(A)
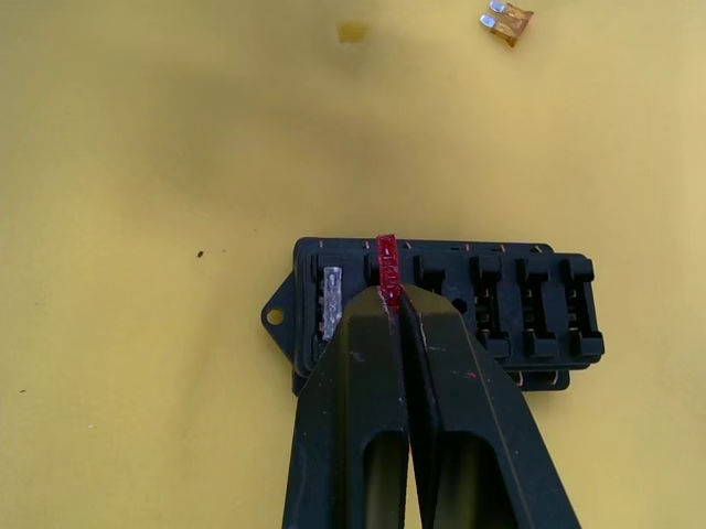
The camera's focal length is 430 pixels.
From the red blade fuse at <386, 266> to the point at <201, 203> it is 7.0cm.
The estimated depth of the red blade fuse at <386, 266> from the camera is 11.4cm.
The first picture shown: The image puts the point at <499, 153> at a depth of 17.1cm.
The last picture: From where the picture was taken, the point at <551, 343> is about 12.8cm away.
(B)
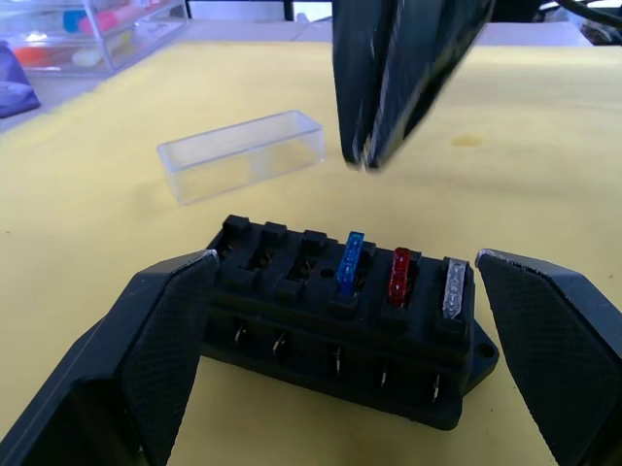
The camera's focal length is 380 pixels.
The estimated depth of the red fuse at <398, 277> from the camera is 11.5cm.
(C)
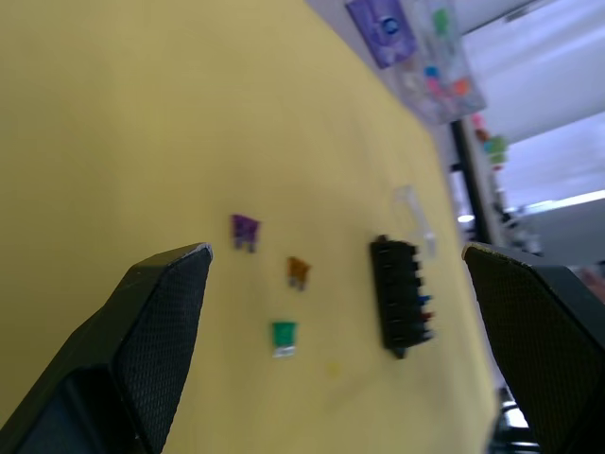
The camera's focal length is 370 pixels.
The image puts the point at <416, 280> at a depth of 32.7cm.
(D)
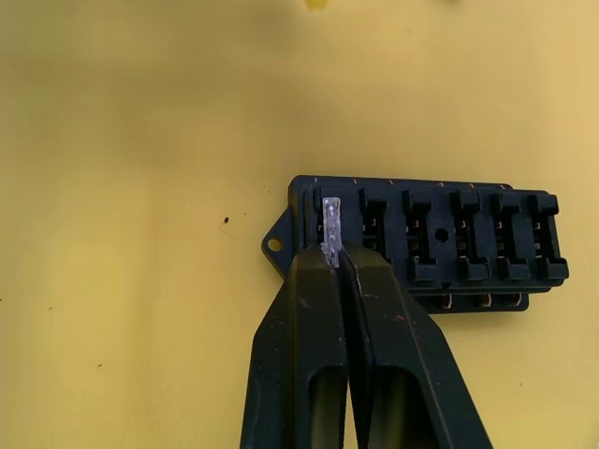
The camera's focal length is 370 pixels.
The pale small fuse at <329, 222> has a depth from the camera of 10.1cm.
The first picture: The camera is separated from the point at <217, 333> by 13.6cm.
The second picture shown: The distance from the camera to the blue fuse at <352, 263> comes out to 12.1cm.
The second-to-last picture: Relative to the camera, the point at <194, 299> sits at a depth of 8.9cm.
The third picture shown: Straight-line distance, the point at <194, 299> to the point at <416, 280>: 27.3cm.
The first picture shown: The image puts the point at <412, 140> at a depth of 16.5cm.
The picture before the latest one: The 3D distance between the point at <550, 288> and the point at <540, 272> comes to 0.5cm.
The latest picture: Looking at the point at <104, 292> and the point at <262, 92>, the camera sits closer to the point at <104, 292>.
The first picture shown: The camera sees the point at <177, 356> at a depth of 13.3cm.
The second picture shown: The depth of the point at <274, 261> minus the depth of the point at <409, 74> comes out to 5.4cm.
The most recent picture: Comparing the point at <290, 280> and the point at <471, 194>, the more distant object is the point at <471, 194>.
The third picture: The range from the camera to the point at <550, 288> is 6.7cm.
